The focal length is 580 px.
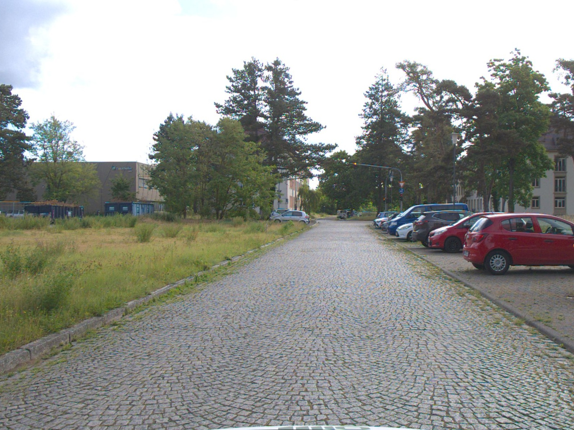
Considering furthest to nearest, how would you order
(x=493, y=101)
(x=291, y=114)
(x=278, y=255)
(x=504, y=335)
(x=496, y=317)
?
(x=291, y=114) → (x=493, y=101) → (x=278, y=255) → (x=496, y=317) → (x=504, y=335)

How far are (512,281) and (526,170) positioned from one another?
5629 cm

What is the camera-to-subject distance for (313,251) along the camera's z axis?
22125 mm

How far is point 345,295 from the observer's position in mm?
10064

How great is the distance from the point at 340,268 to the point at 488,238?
3.75 m

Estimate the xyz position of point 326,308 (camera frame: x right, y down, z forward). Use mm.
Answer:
(599, 1344, 8702)

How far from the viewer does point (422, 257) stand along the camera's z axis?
19.9 metres

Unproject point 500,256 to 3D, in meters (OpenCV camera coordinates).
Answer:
(5.31, 0.99, 14.36)

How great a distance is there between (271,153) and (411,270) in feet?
199

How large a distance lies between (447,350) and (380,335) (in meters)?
0.99

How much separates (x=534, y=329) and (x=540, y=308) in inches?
62.7

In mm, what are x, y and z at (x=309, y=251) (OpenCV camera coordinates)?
(867, 1315, 22262)

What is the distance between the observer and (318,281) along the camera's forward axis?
12.3 meters

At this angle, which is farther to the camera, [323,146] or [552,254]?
[323,146]

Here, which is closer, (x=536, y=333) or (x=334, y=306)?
(x=536, y=333)

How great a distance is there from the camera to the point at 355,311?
28.2 feet

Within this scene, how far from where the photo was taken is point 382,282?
12.0 metres

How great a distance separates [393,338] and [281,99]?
7013cm

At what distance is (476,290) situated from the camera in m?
11.5

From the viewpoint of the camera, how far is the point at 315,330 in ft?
24.3

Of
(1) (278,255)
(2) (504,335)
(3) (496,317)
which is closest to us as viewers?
(2) (504,335)

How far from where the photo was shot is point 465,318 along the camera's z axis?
8054 mm

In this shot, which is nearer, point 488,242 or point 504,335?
point 504,335
